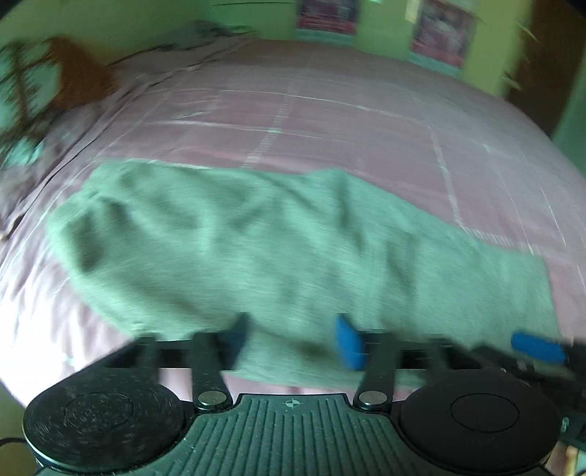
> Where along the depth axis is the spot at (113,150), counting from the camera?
0.40 meters
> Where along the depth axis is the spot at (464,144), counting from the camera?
0.48 meters
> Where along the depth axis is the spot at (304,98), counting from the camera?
0.52 meters
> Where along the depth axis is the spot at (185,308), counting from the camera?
0.21 meters
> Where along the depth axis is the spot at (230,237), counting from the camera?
0.27 meters
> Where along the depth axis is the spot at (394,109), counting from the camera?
0.53 meters
